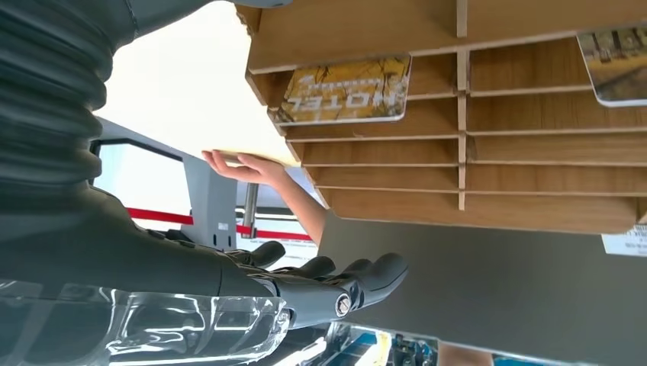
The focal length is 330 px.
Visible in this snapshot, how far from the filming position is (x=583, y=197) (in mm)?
202

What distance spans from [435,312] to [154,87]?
0.378 m

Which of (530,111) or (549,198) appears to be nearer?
(530,111)

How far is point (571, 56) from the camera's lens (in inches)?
5.27

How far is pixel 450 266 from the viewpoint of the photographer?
0.293 m

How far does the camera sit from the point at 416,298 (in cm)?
29.0

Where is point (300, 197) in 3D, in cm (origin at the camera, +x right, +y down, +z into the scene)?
(-4.7, 2.3, 69.8)

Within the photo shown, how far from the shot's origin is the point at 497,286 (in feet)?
0.911

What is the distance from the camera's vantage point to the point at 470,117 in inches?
6.55

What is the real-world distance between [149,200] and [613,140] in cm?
358.2

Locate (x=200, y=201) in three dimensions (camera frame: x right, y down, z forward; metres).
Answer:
(-0.533, 0.065, 1.423)

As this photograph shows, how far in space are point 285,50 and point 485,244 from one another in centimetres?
24.3

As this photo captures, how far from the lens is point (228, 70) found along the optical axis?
323mm

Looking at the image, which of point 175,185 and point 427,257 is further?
point 175,185

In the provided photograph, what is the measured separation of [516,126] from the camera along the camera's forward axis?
0.516 ft

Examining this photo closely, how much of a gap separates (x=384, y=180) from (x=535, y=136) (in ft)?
0.295

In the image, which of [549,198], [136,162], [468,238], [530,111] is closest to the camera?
[530,111]

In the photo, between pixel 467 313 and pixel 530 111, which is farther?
pixel 467 313

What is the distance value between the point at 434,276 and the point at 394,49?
0.220 metres

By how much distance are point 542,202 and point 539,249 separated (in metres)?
0.098

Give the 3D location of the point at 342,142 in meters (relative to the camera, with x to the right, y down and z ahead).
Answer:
(0.013, -0.029, 0.215)

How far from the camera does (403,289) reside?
0.296 m

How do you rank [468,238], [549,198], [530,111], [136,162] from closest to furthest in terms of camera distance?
[530,111]
[549,198]
[468,238]
[136,162]
